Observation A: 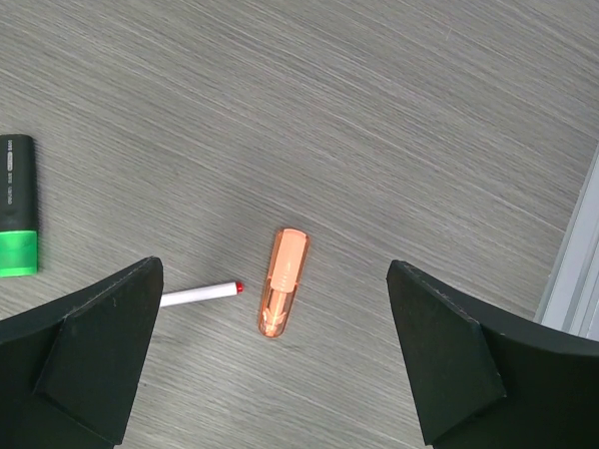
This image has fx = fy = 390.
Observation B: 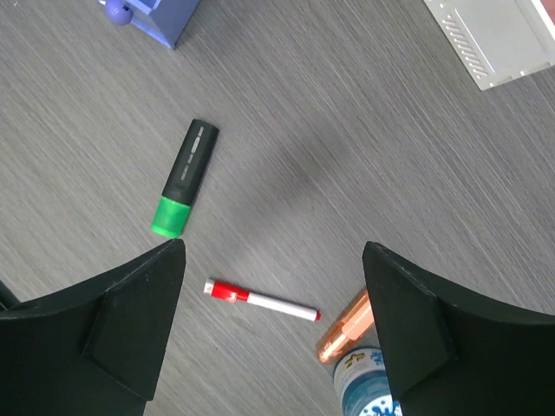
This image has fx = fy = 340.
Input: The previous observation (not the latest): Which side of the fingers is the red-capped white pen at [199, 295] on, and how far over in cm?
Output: 5.9 to the left
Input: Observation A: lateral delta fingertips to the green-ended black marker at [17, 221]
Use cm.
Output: 18.6 to the left
